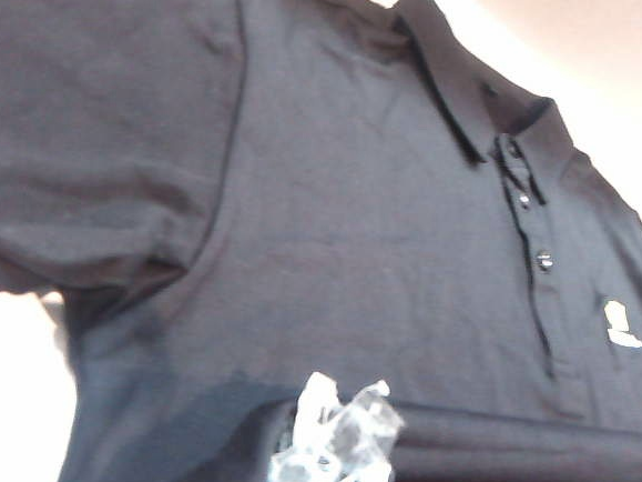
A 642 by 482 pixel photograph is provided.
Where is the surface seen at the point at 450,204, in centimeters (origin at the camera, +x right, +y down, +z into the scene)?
(7.1, -2.0, 27.4)

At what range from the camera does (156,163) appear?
16.3 cm

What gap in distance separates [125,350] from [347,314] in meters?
0.09

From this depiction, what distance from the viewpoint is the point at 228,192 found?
17.7cm

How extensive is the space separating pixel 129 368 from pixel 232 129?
96mm

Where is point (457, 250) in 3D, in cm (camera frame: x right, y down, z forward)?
(7.1, 0.5, 26.1)

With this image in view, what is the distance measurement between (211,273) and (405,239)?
0.349 ft

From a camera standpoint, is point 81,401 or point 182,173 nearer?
point 81,401

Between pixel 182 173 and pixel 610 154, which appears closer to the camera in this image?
pixel 182 173

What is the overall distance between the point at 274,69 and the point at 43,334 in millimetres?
146

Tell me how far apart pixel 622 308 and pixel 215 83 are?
0.34 meters

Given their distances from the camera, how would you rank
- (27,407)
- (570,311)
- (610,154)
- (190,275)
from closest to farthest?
(27,407) → (190,275) → (570,311) → (610,154)

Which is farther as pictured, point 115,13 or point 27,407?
point 115,13

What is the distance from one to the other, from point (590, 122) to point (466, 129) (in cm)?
27.6

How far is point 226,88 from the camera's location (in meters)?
0.20

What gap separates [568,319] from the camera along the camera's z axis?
0.31m

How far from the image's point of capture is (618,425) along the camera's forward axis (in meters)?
0.30

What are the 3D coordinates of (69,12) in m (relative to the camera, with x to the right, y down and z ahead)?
(-0.085, -0.077, 0.169)

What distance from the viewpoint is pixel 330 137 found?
9.00 inches

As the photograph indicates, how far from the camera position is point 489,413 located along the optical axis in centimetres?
22.6

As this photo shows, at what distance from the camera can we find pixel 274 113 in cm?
21.0

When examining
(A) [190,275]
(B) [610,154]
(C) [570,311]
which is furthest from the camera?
(B) [610,154]

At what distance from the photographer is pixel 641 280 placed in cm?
42.6
